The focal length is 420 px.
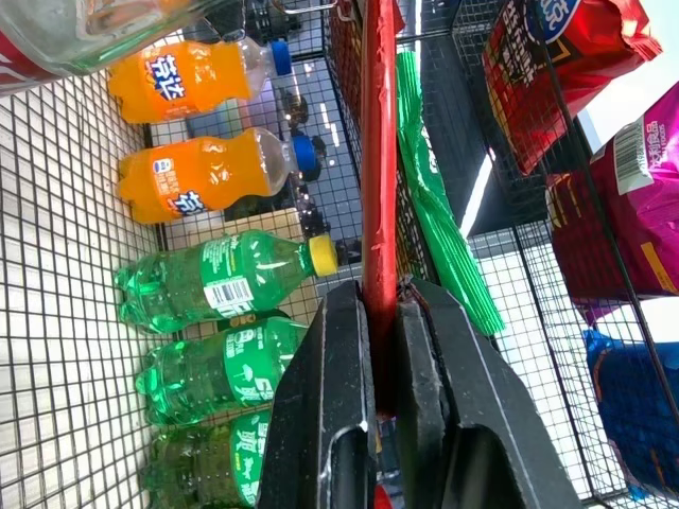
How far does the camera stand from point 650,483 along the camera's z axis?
298 millimetres

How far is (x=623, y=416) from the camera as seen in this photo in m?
0.310

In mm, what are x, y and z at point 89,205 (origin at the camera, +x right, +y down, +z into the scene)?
(-172, -34, 292)

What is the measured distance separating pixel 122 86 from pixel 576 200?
371 mm

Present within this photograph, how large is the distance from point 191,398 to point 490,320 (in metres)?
0.216

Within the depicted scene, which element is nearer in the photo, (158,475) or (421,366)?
(421,366)

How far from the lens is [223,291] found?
0.289 metres

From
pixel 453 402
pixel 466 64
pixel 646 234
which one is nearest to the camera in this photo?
pixel 453 402

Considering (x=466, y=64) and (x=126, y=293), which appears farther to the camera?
(x=466, y=64)

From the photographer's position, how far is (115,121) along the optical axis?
355mm

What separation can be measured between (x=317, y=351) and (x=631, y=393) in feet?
1.077

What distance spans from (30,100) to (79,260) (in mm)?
100

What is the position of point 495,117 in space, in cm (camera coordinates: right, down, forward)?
(14.8, -12.6, 38.2)

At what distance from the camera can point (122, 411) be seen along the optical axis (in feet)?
0.899

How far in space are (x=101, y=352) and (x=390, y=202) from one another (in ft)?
0.842

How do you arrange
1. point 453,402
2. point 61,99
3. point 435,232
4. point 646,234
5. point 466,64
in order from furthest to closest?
point 466,64, point 61,99, point 646,234, point 435,232, point 453,402

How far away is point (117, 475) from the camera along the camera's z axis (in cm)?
25.1

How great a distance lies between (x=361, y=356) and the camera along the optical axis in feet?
0.221

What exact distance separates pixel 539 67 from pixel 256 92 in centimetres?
24.0

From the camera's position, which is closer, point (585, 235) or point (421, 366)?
point (421, 366)

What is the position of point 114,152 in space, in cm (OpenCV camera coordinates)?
(-18.1, -8.4, 34.1)

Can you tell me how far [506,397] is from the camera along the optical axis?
62 millimetres

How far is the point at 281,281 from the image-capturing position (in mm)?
299
